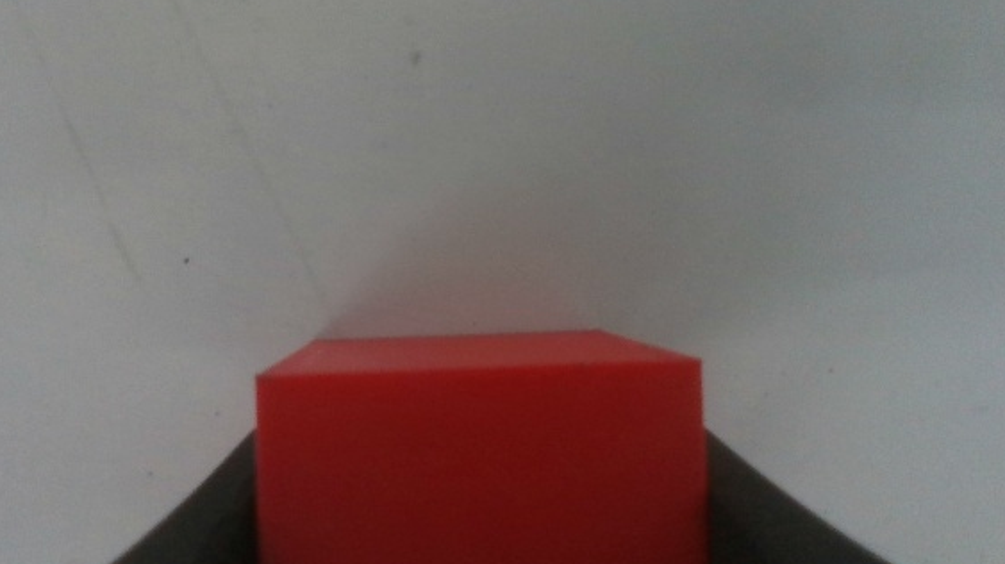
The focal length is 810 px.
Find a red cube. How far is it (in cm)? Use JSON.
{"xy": [482, 463], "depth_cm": 9.4}
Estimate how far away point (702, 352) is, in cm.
15.4
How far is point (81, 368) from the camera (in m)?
0.139
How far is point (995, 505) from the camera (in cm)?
16.1
